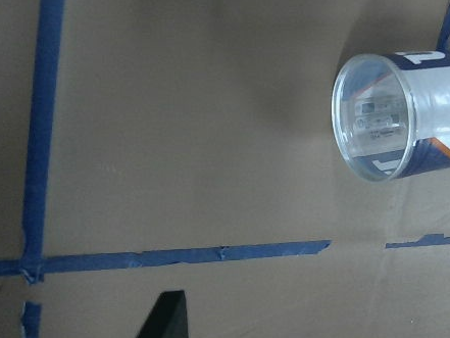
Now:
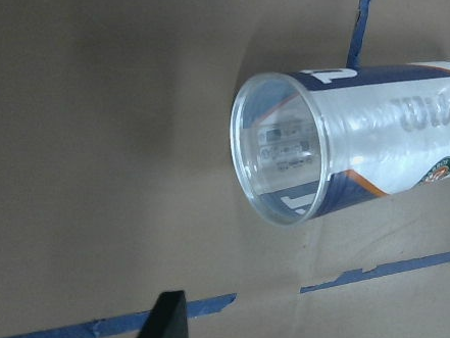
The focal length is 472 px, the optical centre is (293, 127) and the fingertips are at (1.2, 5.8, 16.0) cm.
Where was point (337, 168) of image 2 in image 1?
[422, 135]
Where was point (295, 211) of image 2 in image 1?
[383, 172]
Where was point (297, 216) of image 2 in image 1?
[385, 176]
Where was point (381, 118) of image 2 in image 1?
out of view
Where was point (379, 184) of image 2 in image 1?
out of view
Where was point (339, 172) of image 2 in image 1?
[423, 138]
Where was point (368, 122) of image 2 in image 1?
out of view
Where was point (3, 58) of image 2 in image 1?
[168, 40]
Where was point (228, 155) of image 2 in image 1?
[329, 123]
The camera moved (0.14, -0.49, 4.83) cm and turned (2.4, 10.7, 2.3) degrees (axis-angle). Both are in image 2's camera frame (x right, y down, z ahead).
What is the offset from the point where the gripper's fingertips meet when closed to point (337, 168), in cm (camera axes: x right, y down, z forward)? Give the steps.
Match in image 1: (422, 135)
Lens distortion: small
Corrected for the turn = (422, 135) rotated by (-2.4, -10.7, -2.3) degrees = (332, 151)
Disparity in y = 151 - 168 = -17 px
Pixels from centre = 151 - 127 = 24 px
Depth = (focal length · move down - pixels from centre · move ahead) / disparity = (472 · (-0.49) - 24 · 4.83) / (-17) = (-231.28 - 115.92) / (-17) = -347.2 / (-17) = 20.4 cm
Right of the camera = (x - centre x) · depth / focal length = (337 - 293) · 20.4 / 472 = 1.9 cm
Down from the camera = (y - centre y) · depth / focal length = (168 - 127) · 20.4 / 472 = 1.8 cm
From the fingertips = (right, down, depth) - fingertips = (1.9, 1.8, 20.4) - (1.2, 5.8, 16.0) = (0.7, -4.0, 4.4) cm
Between the fingers? no
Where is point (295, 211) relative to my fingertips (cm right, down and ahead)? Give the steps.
Match in image 1: (383, 172)
Lens distortion: small
Corrected for the turn = (383, 172) rotated by (-2.4, -10.7, -2.3) degrees = (296, 189)
Disparity in y = 189 - 211 = -22 px
Pixels from centre = 189 - 127 = 62 px
Depth = (focal length · move down - pixels from centre · move ahead) / disparity = (472 · (-0.49) - 62 · 4.83) / (-22) = (-231.28 - 299.46) / (-22) = -530.74 / (-22) = 24.1 cm
Right of the camera = (x - centre x) · depth / focal length = (295 - 293) · 24.1 / 472 = 0.1 cm
Down from the camera = (y - centre y) · depth / focal length = (211 - 127) · 24.1 / 472 = 4.3 cm
From the fingertips = (right, down, depth) - fingertips = (0.1, 4.3, 24.1) - (1.2, 5.8, 16.0) = (-1.1, -1.5, 8.1) cm
Between the fingers? no
